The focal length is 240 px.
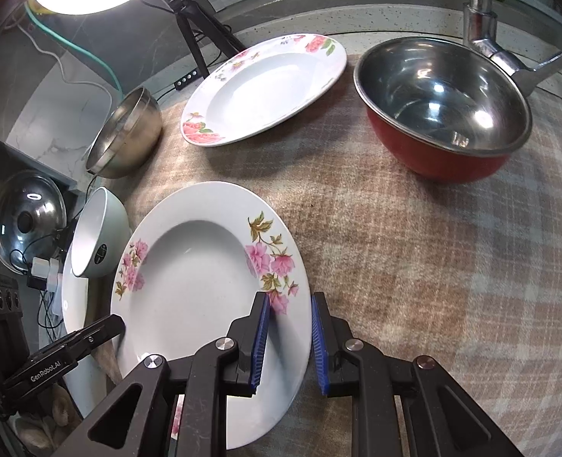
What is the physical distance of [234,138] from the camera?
0.17 meters

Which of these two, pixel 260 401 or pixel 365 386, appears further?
pixel 260 401

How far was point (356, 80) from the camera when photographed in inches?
4.33

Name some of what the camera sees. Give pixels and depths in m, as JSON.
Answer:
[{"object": "red steel-lined bowl", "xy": [443, 105], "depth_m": 0.124}, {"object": "matching floral plate", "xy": [264, 90], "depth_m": 0.229}]

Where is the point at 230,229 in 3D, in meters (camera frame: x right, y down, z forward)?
(-0.034, 0.001, 0.155)

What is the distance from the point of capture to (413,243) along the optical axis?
0.415 ft

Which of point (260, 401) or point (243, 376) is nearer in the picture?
point (243, 376)

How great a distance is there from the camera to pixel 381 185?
0.479ft

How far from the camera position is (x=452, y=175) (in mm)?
100

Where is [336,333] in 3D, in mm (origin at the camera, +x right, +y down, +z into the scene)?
(22, 41, 85)

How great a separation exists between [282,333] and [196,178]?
0.17m

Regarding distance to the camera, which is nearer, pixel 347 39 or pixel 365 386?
pixel 365 386

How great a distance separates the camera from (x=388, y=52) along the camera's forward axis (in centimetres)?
11.6

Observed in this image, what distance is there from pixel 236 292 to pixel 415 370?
0.396 feet

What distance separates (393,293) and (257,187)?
0.407 ft

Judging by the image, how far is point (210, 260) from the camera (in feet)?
0.56

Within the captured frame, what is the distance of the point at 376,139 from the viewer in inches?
6.18

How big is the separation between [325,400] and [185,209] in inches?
6.75
